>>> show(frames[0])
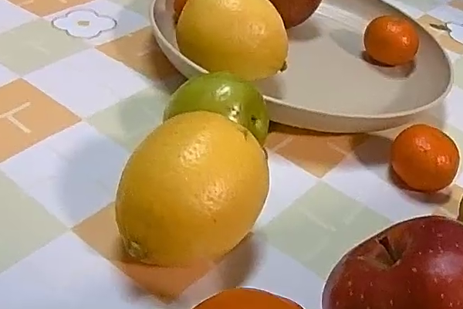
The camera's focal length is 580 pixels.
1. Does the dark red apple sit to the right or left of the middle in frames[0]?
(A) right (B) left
(A)
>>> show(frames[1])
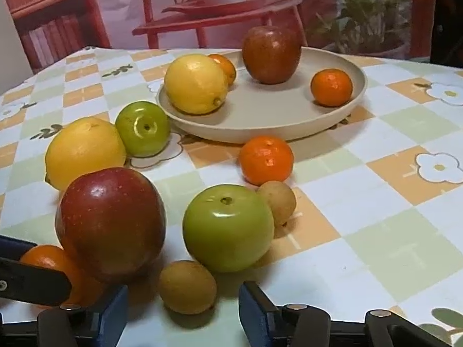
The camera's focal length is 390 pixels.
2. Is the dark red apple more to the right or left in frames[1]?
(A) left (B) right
(A)
